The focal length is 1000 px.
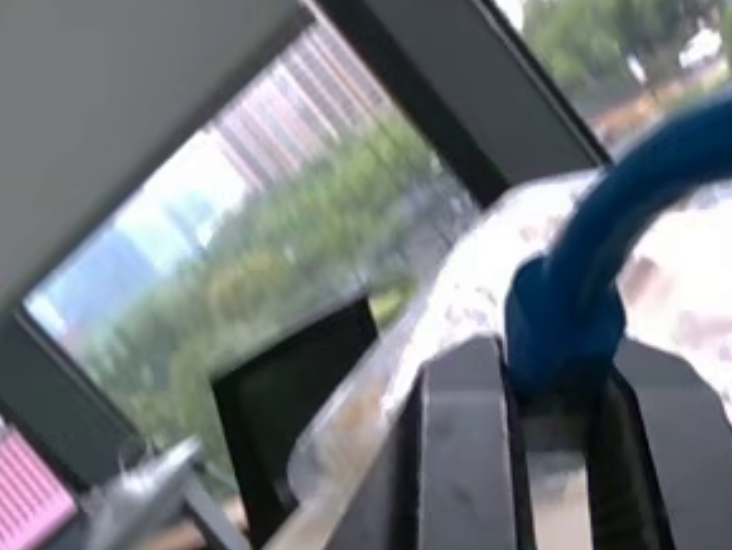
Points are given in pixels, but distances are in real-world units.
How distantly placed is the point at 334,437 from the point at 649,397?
61.7 cm

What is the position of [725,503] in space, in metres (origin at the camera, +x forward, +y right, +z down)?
(0.069, 0.025, 0.016)

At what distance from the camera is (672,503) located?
2.69 inches

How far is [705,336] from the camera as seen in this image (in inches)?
19.66

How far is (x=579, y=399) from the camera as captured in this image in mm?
86

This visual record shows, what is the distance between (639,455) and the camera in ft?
0.25

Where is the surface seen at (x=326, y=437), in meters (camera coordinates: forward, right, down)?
(0.697, -0.025, 0.110)

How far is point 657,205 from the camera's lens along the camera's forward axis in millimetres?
70

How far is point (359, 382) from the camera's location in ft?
2.34

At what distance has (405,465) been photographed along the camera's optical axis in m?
0.07

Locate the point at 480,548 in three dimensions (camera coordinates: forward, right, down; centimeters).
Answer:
(6.6, 0.7, 1.8)

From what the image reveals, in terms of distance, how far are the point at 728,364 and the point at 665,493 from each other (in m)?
0.43

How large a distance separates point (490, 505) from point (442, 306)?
1.988 feet

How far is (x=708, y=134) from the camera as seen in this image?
2.55 inches

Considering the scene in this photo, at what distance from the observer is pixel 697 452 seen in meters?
0.07
